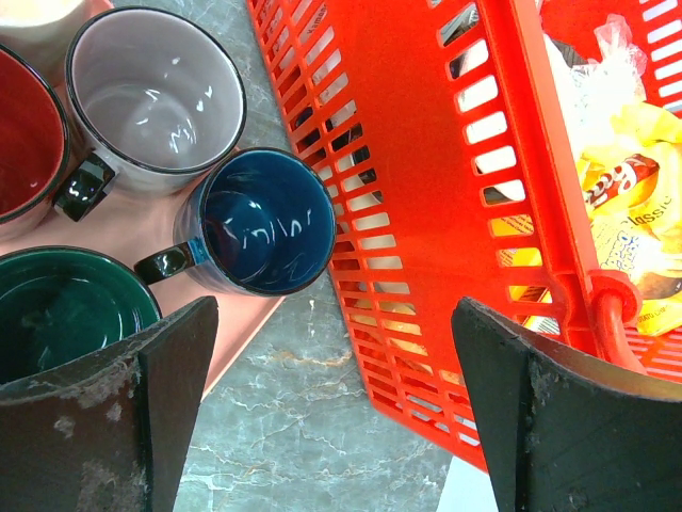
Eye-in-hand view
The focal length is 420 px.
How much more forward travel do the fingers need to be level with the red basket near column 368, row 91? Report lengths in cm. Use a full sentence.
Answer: In the gripper's forward direction, the gap from the tips to the red basket measures 15.1 cm.
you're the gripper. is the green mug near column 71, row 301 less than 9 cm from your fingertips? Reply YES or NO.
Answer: NO.
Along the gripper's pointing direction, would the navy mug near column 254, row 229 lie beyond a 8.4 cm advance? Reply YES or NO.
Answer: YES.
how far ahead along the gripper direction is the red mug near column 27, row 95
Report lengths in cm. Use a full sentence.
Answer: The fingertips would draw even with the red mug near column 27, row 95 after a forward move of 10.6 cm.
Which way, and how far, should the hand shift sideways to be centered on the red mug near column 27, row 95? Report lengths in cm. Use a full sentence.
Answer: The lateral offset of the red mug near column 27, row 95 from the gripper fingertips is 14.6 cm to the left.
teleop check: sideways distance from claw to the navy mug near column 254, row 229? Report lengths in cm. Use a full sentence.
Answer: For the fingers to line up with the navy mug near column 254, row 229, the hand should shift 6.2 cm to the left.
